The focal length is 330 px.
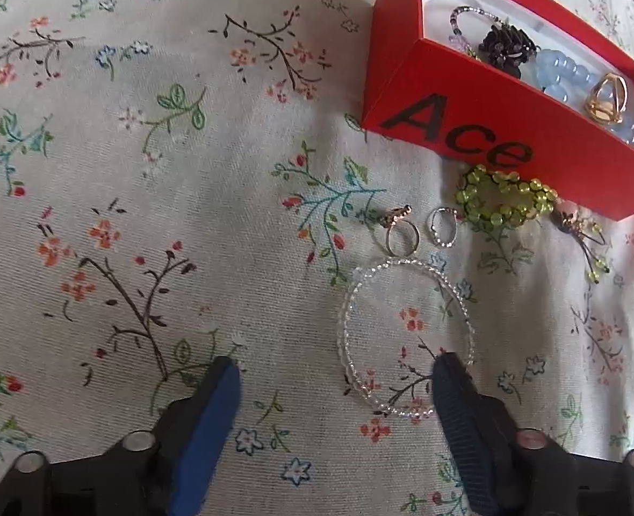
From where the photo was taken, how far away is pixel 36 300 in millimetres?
107

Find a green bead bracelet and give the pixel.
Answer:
(503, 202)

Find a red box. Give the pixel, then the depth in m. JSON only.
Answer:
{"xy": [500, 140], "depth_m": 0.155}

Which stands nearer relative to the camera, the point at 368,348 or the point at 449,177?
the point at 368,348

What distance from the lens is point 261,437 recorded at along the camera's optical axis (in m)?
0.12

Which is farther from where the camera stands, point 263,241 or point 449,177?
point 449,177

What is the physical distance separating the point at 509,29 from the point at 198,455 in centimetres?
19.1

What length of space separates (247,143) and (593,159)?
156 millimetres

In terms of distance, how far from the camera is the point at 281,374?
5.05 inches

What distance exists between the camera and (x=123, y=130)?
5.17 inches

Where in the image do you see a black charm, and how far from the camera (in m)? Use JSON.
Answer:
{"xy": [505, 46], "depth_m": 0.139}

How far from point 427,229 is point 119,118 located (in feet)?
0.44

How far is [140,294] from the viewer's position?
0.399 ft

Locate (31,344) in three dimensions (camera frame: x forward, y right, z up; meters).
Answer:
(0.102, -0.094, -0.028)

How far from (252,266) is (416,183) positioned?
0.261 feet

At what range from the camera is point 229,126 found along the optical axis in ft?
0.48

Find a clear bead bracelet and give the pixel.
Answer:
(409, 333)

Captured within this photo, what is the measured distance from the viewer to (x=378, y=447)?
12.8 centimetres

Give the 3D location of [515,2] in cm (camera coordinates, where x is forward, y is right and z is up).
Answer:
(16.3, 10.7, 14.1)

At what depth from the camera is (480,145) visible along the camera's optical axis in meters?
0.16

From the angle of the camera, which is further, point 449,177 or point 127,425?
point 449,177
